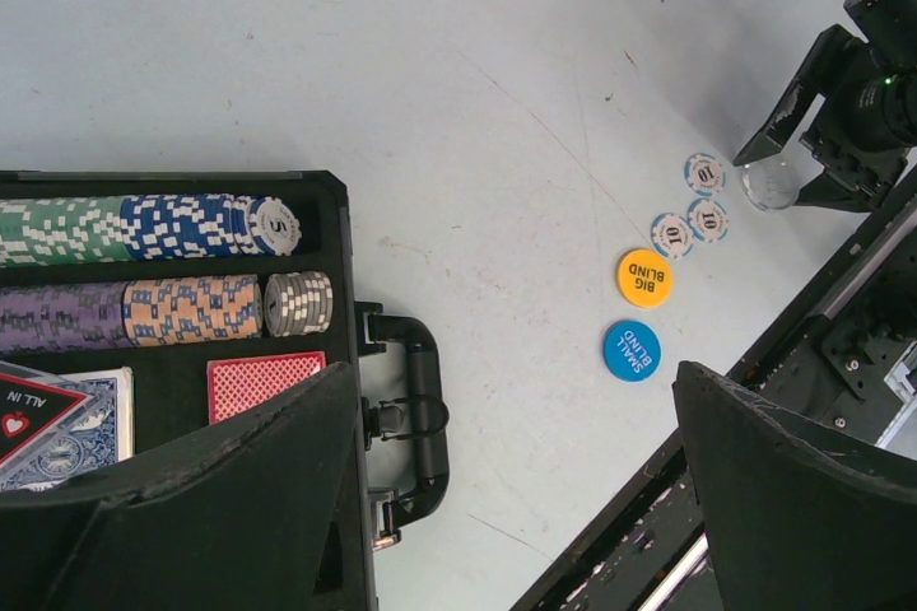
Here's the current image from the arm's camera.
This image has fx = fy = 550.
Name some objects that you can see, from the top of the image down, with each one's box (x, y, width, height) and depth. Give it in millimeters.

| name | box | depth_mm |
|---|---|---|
| white poker chip | [248, 197, 54, 59] | 351 |
| white poker chip | [686, 199, 43, 45] | 493 |
| white poker chip | [651, 213, 44, 47] | 481 |
| yellow round button | [618, 249, 54, 59] | 464 |
| blue round button | [604, 321, 57, 61] | 450 |

